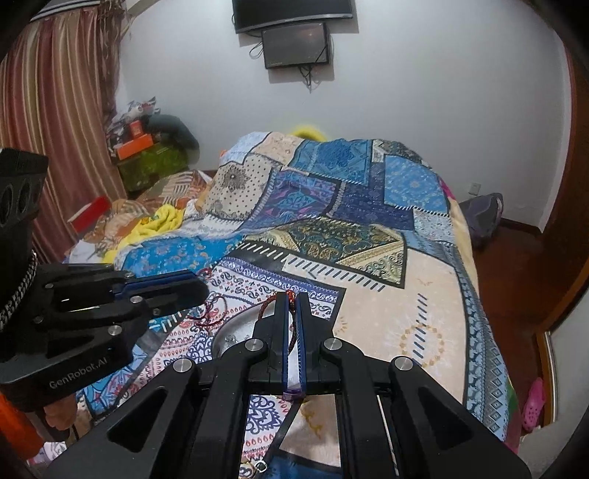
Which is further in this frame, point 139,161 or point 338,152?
point 139,161

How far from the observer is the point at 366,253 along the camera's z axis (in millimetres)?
299

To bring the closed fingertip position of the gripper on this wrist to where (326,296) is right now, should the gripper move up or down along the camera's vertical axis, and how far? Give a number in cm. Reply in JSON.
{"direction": "down", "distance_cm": 2.4}

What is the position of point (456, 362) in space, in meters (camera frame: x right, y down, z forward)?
(0.183, 0.127, 0.168)

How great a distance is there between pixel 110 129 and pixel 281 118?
4.956 ft

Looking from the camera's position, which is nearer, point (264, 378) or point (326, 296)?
point (264, 378)

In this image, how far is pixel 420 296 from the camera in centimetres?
24.7

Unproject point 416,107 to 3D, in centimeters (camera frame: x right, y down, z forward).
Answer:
(77.2, -80.9, 101.2)

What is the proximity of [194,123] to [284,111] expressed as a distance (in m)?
0.756

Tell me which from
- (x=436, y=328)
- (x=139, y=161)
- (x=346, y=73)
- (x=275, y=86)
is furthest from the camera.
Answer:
(x=139, y=161)

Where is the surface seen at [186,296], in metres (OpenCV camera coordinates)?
(-0.060, 0.032, 0.124)

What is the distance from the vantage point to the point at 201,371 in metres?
0.067

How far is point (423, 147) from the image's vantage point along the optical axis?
1.148m

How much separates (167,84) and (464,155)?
2.271m

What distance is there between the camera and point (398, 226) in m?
0.487

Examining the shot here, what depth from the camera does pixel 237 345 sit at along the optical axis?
0.252 ft

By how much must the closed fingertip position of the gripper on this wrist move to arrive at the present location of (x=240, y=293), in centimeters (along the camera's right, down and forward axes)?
(-5.7, 2.3, 13.7)

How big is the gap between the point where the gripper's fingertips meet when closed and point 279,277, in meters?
0.156

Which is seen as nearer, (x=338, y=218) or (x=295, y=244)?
(x=295, y=244)

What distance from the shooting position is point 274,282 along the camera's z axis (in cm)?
27.9

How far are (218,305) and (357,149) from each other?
2.162ft

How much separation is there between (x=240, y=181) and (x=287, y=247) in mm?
401

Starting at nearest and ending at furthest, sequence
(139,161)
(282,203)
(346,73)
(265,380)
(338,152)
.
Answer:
1. (265,380)
2. (282,203)
3. (338,152)
4. (346,73)
5. (139,161)

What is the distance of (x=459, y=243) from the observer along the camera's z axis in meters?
0.448

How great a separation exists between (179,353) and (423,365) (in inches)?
10.26

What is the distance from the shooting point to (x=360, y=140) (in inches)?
27.79

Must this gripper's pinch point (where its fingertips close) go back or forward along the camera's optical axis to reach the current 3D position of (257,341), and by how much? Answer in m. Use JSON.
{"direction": "back", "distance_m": 0.050}
